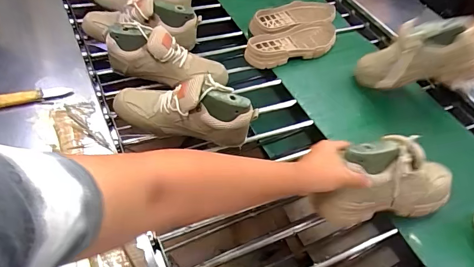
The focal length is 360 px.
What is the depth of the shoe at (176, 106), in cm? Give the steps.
Edges: (117, 94), (256, 116)
Physical span across the view ≈ 27.1 cm
Apparent span = √((256 − 117)² + (116 − 94)²) = 141 px
Depth = focal length × physical span / apparent span = 360 × 27.1 / 141 = 69.2 cm
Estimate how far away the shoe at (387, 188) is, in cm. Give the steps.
Edges: (310, 195), (452, 176)
Physical span across the view ≈ 24.4 cm
Apparent span = √((452 − 310)² + (195 − 176)²) = 143 px
Depth = focal length × physical span / apparent span = 360 × 24.4 / 143 = 61.4 cm
